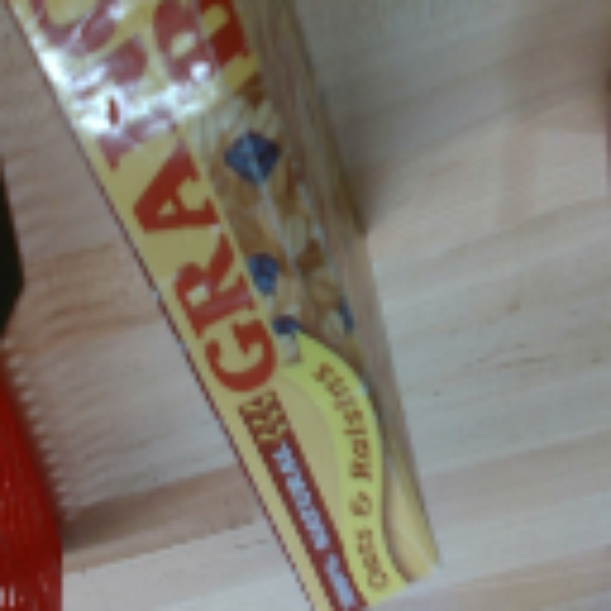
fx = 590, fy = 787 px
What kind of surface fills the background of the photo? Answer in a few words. Light wood-grain surface
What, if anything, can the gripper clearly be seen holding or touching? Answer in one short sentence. The gripper can't clearly be seen holding or touching anything.
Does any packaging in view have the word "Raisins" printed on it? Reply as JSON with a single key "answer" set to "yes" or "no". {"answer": "yes"}
What's the z-distance of the point at (x=417, y=546) from the camera (cm)? Answer in a sentence. The camera depth at the point at (x=417, y=546) is 16.8 cm.
How far away does the point at (x=131, y=408) sit from the point where this was shot (cm)? Answer in a sentence. The camera is separated from the point at (x=131, y=408) by 30.3 cm.
the point at (x=565, y=121) further from lens than the point at (x=236, y=188) Yes
